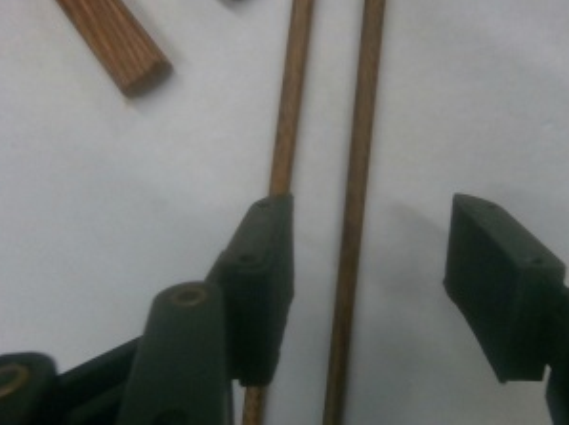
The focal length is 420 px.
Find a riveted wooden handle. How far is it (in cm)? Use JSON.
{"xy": [130, 56], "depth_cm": 12.1}
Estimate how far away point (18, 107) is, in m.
0.13
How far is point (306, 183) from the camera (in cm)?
12.6
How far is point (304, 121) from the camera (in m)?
0.13
